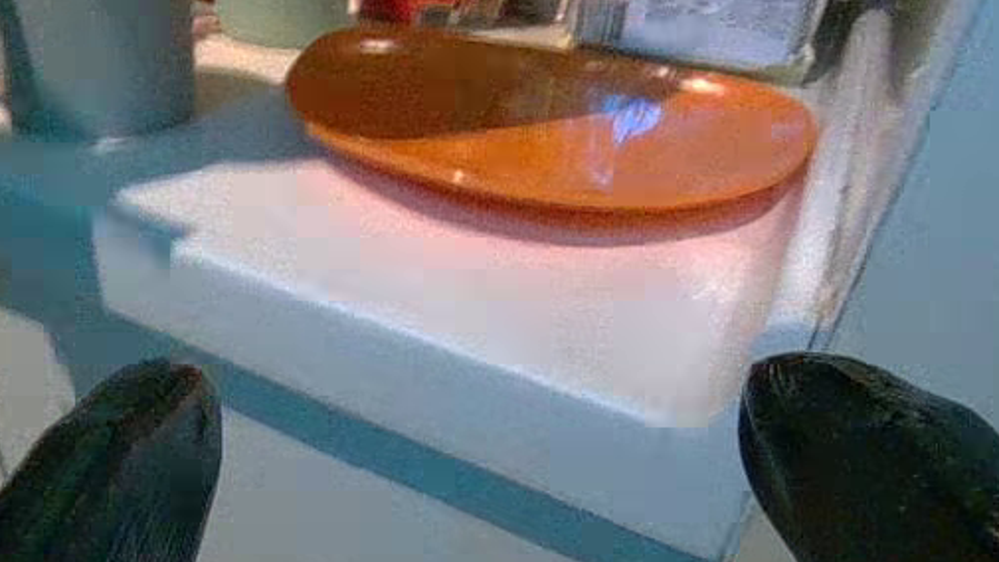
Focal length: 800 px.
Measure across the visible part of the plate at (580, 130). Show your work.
Real span ≈ 20.1 cm
Opposite edges: (289, 94), (806, 158)
Apparent span = √((806 − 289)² + (158 − 94)²) = 521 px
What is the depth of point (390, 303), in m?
0.214
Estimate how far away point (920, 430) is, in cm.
7.4
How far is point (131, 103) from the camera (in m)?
0.305
